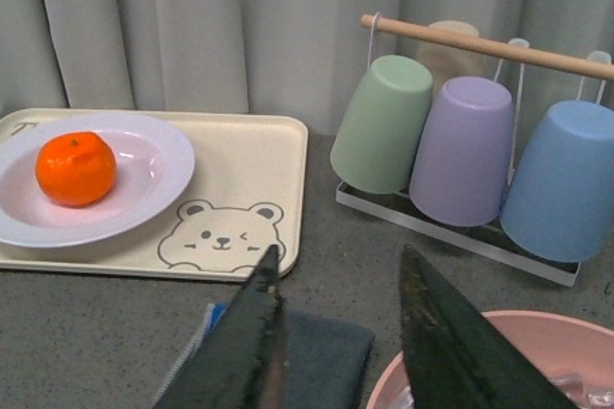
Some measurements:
**Question:** In three-dimensional space, how far apart are the plate at x=4, y=203 and the cup rack at x=485, y=239?
**Answer:** 45.2 centimeters

**Question:** Could you tell me whether the orange at x=76, y=162 would fit into a gap 3 centimeters wide?
**Answer:** No

**Question:** Tell me the distance from the viewpoint to the orange at x=76, y=162.
**Answer:** 53.4 centimeters

